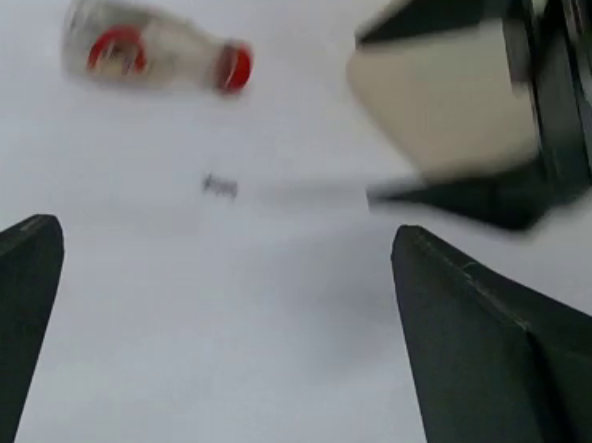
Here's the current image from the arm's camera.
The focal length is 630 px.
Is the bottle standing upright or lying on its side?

Lying on its side

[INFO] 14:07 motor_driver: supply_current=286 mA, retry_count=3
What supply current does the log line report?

286 mA

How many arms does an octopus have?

An octopus has eight arms.

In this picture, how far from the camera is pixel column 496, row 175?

It's roughly 271 millimeters from the lens.

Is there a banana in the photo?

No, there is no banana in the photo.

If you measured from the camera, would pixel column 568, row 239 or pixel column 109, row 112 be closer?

Pixel column 109, row 112 is closer to the camera.

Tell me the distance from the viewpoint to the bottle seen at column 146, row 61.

It's about 455 millimeters away.

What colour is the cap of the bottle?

The bottle's cap is red.

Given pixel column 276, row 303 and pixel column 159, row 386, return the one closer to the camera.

Pixel column 159, row 386 is closer.

